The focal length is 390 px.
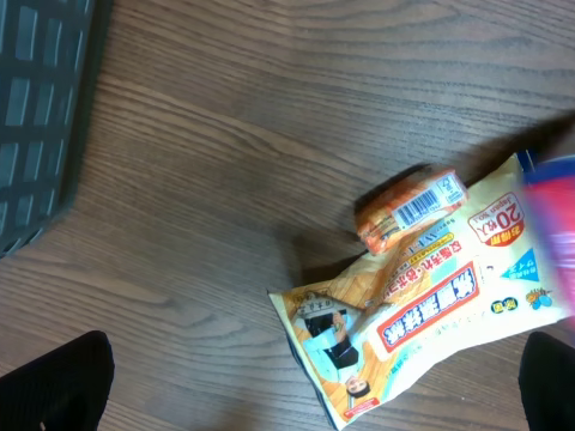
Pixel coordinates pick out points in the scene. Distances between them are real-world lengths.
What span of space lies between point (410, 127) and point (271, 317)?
191 mm

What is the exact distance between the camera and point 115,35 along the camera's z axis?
303 millimetres

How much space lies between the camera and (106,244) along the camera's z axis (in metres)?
0.338

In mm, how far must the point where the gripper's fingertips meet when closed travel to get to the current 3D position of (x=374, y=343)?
191

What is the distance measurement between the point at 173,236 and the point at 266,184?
0.297ft

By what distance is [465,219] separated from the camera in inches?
10.37

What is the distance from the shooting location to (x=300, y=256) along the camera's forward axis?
1.043 feet

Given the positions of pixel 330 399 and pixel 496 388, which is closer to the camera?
pixel 330 399

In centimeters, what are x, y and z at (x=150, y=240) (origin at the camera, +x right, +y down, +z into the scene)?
(-11.4, 2.1, 33.2)

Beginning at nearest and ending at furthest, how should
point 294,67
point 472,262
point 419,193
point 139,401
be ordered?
point 419,193 → point 472,262 → point 294,67 → point 139,401

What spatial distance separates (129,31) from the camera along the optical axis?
30.1 centimetres

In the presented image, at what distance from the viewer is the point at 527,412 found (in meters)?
0.083

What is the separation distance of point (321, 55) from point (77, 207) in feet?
0.772

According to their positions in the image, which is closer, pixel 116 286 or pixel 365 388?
pixel 365 388

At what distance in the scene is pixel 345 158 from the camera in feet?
0.980

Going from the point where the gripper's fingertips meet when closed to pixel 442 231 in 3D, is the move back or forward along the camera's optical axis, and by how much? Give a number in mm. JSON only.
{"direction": "forward", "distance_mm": 170}

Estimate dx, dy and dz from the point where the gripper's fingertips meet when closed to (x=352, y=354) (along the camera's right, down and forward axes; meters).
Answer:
(0.041, 0.062, 0.170)

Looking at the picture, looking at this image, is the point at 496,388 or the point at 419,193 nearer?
the point at 419,193

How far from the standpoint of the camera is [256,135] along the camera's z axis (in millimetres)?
304

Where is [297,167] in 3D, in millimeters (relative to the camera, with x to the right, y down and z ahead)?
(8, -38, 304)

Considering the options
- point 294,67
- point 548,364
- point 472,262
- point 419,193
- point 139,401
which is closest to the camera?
point 548,364

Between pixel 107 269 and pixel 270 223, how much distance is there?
0.489 ft

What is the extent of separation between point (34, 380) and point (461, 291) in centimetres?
27.1

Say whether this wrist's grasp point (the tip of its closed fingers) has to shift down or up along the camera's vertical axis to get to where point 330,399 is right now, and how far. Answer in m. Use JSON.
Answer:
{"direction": "down", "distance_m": 0.102}

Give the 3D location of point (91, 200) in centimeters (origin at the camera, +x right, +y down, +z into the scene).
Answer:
(-16.2, -1.2, 33.2)

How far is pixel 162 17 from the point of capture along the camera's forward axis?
0.972 feet

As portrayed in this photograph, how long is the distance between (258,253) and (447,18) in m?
0.227
